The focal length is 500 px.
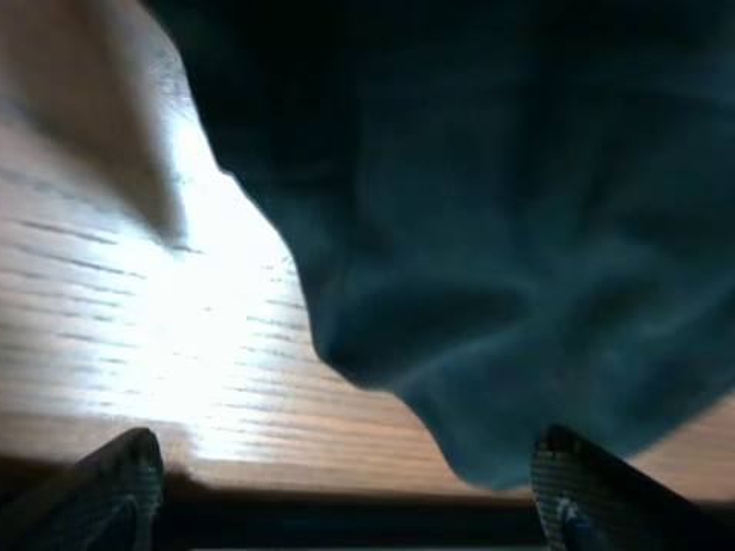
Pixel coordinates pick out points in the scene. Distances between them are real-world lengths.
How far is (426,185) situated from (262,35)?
4.8 centimetres

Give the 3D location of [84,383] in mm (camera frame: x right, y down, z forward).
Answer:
(-77, 29, 132)

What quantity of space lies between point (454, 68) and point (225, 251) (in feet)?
0.210

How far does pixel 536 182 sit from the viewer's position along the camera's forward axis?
4.75 inches

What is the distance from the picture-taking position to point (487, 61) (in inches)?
3.96

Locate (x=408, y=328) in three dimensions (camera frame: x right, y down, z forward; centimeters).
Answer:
(1.1, 1.5, 14.2)

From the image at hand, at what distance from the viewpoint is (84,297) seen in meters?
0.115

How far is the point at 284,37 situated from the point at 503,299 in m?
0.090

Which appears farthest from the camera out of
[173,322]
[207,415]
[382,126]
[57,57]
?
[207,415]

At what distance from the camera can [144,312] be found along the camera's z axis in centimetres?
12.1

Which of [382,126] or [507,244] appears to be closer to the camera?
[382,126]

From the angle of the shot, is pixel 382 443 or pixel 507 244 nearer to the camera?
pixel 507 244

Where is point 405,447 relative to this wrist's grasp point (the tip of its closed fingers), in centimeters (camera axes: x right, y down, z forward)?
(1.8, 3.0, 9.0)

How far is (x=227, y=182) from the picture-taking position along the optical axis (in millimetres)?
105

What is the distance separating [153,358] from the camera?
0.131 metres

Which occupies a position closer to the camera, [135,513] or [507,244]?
[135,513]

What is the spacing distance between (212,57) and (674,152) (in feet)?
0.361

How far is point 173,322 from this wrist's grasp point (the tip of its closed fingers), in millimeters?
58

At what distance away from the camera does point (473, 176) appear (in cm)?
11.6

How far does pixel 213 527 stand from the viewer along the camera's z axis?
0.183 m

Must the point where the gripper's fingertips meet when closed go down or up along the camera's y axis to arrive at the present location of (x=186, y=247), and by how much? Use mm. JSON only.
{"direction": "up", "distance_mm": 40}

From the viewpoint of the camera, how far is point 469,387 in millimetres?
169

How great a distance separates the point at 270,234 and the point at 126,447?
0.177 ft

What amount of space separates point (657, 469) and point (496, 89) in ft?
0.729

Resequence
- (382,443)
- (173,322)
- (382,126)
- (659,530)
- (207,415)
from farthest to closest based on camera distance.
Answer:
(382,443) > (207,415) > (173,322) > (382,126) > (659,530)

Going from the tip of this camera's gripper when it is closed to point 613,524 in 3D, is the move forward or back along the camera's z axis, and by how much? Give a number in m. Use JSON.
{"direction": "back", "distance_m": 0.022}

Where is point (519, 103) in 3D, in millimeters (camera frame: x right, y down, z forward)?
(33, -37, 108)
